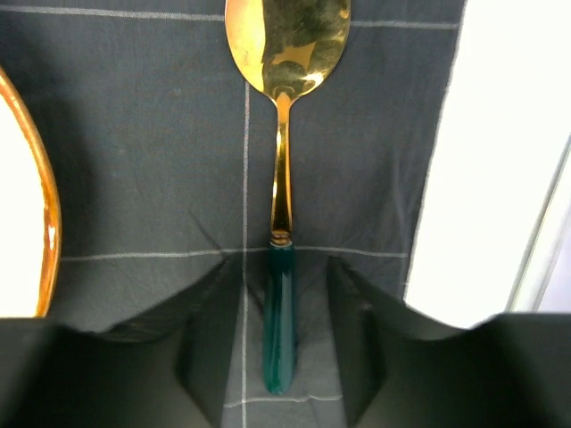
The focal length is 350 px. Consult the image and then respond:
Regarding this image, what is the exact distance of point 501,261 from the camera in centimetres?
17.1

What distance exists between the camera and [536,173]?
15.4 cm

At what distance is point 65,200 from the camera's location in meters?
0.129

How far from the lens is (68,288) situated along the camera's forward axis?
0.469ft

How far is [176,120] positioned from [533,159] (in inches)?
5.87

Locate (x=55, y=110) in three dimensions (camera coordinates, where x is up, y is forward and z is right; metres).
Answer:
(0.035, 0.117, -0.076)

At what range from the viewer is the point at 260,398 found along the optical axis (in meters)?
0.181

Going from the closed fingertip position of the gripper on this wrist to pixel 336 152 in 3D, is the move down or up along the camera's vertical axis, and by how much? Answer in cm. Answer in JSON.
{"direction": "up", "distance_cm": 4.4}

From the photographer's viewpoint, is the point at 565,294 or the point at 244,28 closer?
the point at 244,28

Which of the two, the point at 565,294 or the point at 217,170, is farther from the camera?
the point at 565,294

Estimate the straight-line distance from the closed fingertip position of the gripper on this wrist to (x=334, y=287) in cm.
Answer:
3.4

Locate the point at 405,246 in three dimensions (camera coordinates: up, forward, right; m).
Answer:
(-0.015, 0.156, 0.055)

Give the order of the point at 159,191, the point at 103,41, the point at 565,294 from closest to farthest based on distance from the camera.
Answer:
the point at 103,41 < the point at 159,191 < the point at 565,294

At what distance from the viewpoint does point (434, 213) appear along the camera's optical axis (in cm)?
15.4

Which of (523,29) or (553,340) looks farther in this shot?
(523,29)

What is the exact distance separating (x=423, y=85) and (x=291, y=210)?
69mm

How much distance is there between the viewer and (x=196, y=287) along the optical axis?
0.340 feet

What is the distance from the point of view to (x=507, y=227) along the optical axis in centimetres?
16.3

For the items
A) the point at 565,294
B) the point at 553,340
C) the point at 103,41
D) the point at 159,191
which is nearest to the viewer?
the point at 553,340

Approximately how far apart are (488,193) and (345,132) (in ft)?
0.243

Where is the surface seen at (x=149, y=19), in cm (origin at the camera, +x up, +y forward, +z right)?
(6.2, 11.1, -4.2)

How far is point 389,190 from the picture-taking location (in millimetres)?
144

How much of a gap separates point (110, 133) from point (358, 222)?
0.331 feet

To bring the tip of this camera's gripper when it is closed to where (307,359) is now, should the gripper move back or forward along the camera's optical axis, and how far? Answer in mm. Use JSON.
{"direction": "forward", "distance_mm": 26}

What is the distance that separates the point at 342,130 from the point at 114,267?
4.16 inches

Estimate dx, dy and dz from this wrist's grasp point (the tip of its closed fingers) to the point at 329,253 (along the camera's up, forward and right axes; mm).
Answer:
(3, 3, 20)

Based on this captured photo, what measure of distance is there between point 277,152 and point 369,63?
0.045 m
